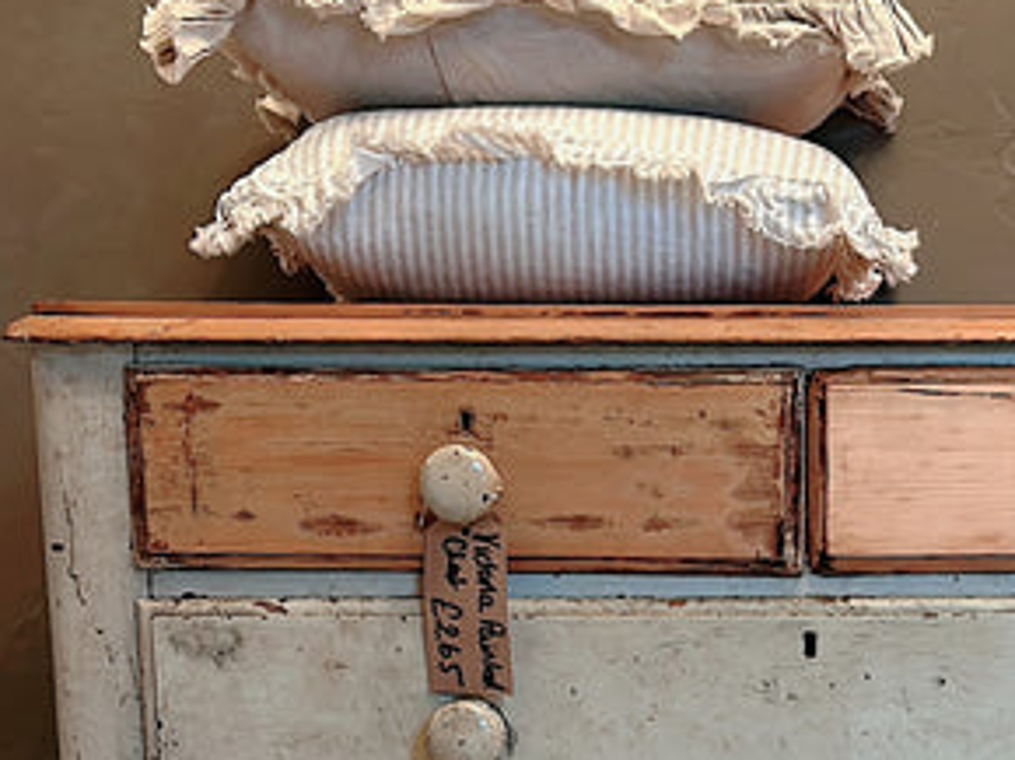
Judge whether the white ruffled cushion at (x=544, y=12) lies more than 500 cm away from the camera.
No
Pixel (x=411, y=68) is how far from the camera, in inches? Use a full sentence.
From where the picture was taken, pixel (x=411, y=68) is about 73.3 in away.
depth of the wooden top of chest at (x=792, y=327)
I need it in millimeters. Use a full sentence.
In this image, the depth of the wooden top of chest at (x=792, y=327) is roughly 1838 mm.
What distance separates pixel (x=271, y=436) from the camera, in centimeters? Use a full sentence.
In camera coordinates, pixel (x=271, y=436) has a depth of 184.1 cm.
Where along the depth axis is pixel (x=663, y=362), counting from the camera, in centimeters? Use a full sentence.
In camera coordinates, pixel (x=663, y=362) has a depth of 183.9 cm.
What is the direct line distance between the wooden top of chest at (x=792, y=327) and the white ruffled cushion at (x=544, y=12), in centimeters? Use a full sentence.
Taking depth into account, the wooden top of chest at (x=792, y=327) and the white ruffled cushion at (x=544, y=12) are 25.8 cm apart.
